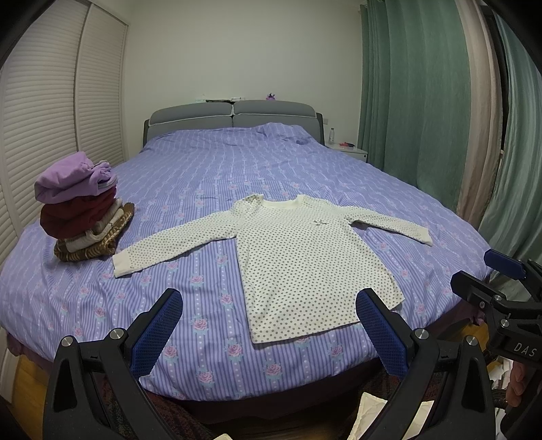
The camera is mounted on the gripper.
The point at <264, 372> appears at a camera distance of 9.4 in.
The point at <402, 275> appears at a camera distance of 13.7 in.
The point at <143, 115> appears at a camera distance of 70.9 in.
